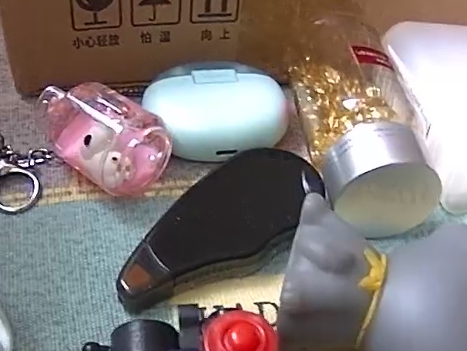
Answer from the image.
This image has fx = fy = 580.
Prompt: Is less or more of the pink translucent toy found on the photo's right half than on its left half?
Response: Less

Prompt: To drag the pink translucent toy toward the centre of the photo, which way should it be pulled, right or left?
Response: Right

